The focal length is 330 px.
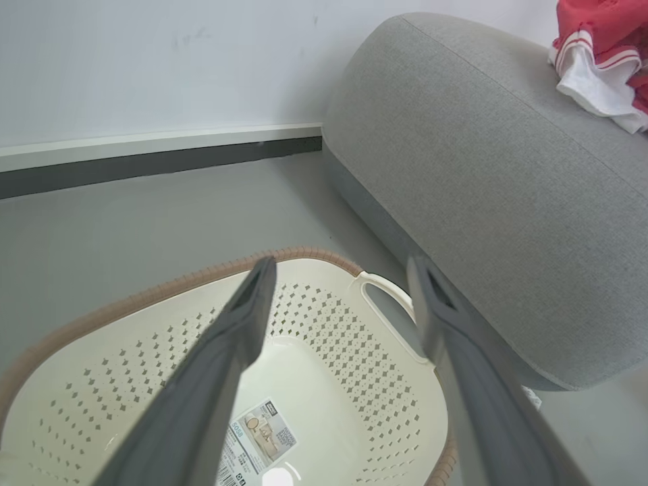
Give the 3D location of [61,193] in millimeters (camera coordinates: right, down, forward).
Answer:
(-343, -65, 435)

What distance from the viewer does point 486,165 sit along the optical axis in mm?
387

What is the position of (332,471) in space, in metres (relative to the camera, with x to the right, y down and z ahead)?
(0.008, 0.237, 0.325)

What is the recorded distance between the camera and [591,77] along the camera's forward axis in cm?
35.9

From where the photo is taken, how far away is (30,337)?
0.311m

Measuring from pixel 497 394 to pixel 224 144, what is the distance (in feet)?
1.880

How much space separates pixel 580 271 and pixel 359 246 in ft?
1.049

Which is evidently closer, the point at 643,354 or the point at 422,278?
the point at 422,278

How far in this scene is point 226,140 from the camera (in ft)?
1.845

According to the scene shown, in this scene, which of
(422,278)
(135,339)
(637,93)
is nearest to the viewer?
(422,278)

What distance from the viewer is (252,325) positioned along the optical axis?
90 mm

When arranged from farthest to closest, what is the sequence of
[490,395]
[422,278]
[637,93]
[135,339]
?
[637,93] > [135,339] > [422,278] > [490,395]

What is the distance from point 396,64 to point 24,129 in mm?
464

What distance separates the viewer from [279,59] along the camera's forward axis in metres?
0.531

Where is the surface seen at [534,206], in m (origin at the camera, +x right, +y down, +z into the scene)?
(0.237, -0.041, 0.358)

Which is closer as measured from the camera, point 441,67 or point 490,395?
point 490,395

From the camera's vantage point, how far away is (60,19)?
1.104 feet

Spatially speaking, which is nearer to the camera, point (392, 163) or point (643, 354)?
point (643, 354)

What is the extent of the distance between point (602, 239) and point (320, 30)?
1.652ft

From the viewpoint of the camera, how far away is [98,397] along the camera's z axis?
25.8 centimetres

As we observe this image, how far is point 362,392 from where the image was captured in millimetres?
368

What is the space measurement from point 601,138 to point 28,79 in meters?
0.625

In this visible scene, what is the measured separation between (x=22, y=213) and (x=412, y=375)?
1.594ft
